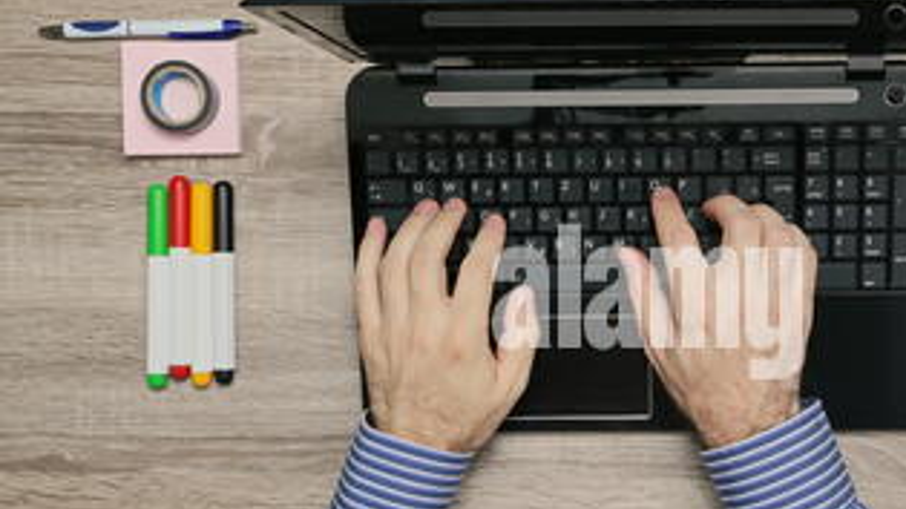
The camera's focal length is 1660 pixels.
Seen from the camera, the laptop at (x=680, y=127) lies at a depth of 102 cm.
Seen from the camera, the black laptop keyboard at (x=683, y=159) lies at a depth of 102 cm.
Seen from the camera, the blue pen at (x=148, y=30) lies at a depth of 104 cm.
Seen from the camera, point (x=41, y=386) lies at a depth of 106 cm.
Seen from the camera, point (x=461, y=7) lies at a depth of 96 cm.
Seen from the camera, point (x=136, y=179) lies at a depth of 106 cm.
